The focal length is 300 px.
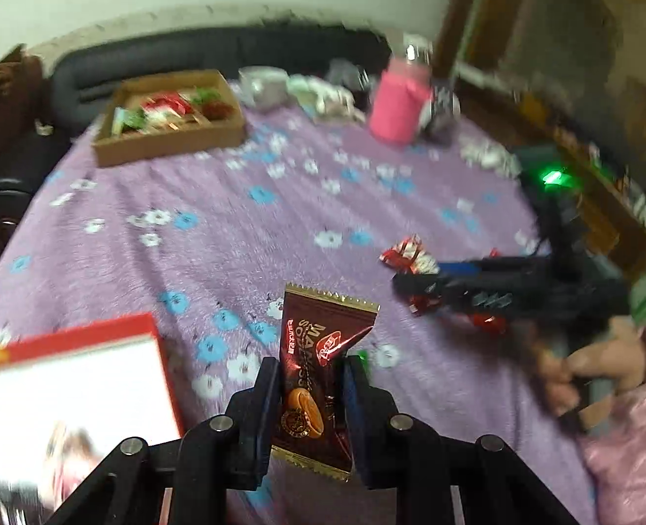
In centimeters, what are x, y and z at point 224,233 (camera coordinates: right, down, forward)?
(-8.8, -2.7, 26.2)

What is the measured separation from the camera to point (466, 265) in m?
0.239

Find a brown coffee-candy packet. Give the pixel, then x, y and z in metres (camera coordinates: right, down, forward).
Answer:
[320,382], at (-0.001, 0.043, 0.103)

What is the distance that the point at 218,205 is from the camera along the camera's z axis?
28.6cm

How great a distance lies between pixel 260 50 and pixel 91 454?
153.6cm

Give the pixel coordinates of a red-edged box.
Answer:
(50, 407)

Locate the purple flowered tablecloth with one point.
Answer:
(227, 240)

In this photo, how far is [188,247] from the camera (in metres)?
0.242

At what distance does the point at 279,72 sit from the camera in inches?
18.69

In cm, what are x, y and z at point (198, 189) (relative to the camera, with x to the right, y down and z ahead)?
(-13.1, -8.0, 29.7)

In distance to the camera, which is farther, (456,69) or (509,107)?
(456,69)

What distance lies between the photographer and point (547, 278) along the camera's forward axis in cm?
13.8

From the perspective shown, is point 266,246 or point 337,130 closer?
point 266,246

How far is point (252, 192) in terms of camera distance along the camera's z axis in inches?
12.11

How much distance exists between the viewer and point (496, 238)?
0.348m

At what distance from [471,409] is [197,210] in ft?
0.972

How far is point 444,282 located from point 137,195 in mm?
300

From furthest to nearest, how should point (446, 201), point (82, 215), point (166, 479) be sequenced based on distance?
point (446, 201) > point (82, 215) > point (166, 479)

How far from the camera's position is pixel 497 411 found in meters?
0.189

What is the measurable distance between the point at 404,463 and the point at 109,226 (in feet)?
0.970
